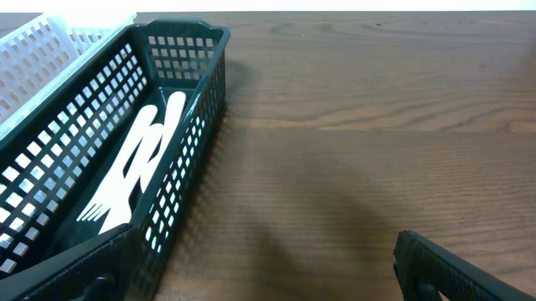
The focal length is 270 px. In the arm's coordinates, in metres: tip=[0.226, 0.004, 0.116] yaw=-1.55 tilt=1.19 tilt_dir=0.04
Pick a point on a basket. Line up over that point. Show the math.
Basket: pixel (162, 58)
Spot straight below the gripper: below the image
Error right in the image ≈ -0.132 m
Error up in the image ≈ 0.274 m
Image right, in the arm's axes = (cos(yaw), sin(yaw)) = (cos(-1.55), sin(-1.55)) = (0.021, -1.000)
Image up, in the arm's axes = (-sin(yaw), cos(yaw)) = (1.000, 0.021)
Move = error right × image right + error up × image up = -0.132 × (0.021, -1.000) + 0.274 × (1.000, 0.021) = (0.271, 0.138) m
New position = tip + move = (0.226, 0.004) + (0.271, 0.138) = (0.497, 0.142) m
Length of the move = √(0.271² + 0.138²) = 0.304 m
Lined up already (within 0.02 m)? 0.304 ≥ 0.02, so no
